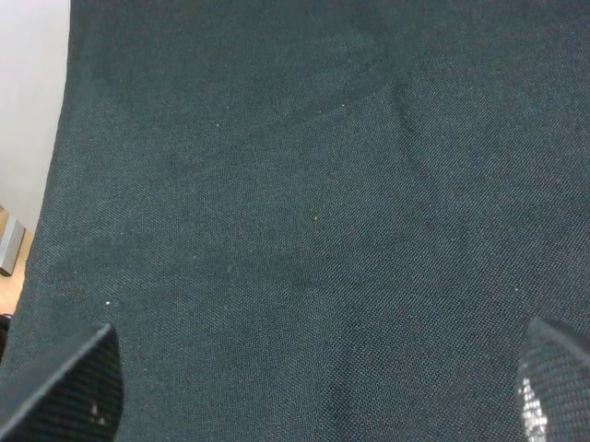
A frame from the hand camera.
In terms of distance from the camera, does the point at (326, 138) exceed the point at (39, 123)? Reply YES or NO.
NO

